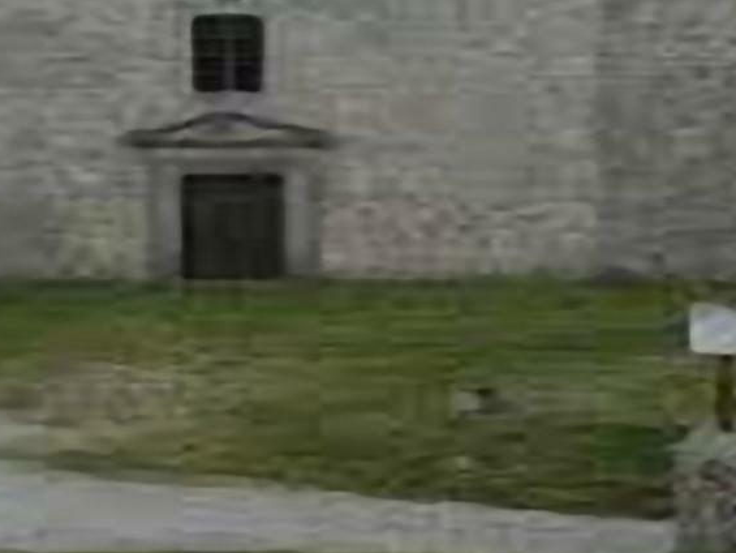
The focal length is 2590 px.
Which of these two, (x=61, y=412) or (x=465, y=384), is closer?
(x=61, y=412)

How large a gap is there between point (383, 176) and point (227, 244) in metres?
1.77

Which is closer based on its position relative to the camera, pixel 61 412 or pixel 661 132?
pixel 61 412

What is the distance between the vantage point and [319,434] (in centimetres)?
1316

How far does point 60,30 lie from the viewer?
27207 mm

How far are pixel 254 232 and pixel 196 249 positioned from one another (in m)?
0.65

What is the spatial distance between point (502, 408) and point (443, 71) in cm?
1340

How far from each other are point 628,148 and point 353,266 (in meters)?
3.19

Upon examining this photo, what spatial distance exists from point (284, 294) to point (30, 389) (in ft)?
52.5

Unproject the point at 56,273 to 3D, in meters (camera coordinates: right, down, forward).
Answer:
(-2.97, -0.03, 24.92)

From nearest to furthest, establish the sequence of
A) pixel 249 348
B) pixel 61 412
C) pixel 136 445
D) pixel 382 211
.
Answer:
pixel 61 412 → pixel 136 445 → pixel 249 348 → pixel 382 211

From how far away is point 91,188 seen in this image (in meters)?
27.4

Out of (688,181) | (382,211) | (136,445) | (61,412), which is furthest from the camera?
(382,211)

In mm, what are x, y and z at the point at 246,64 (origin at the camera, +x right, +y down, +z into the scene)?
(-1287, -2249, 27549)

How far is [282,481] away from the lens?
11.8m

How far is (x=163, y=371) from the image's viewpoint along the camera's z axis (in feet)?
44.9

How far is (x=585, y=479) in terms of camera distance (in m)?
12.2

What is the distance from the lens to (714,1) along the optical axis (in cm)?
2278

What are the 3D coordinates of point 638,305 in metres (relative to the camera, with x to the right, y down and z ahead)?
(2.06, 0.22, 19.62)

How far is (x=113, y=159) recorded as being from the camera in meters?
27.3

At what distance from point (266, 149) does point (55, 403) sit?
19.2m

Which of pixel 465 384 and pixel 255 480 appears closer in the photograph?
pixel 255 480

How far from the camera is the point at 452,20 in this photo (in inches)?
1081
